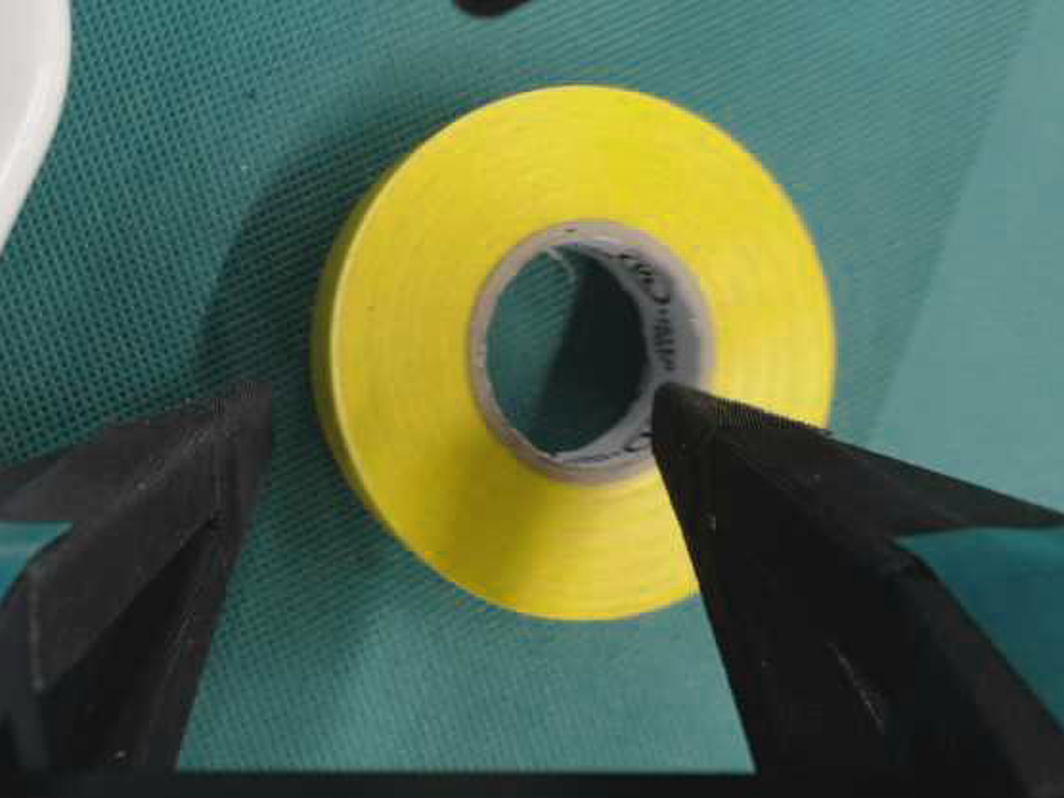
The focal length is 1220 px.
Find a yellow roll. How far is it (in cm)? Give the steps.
Location: (611, 175)
Edges: (411, 549), (727, 136)
Apparent span = √((727 - 411)² + (549 - 136)²) = 520 px
Real span ≈ 6.6 cm
Depth = focal length × real span / apparent span = 1220 × 6.6 / 520 = 15.5 cm
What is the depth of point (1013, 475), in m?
0.21
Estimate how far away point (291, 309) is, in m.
0.17
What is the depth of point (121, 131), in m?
0.17
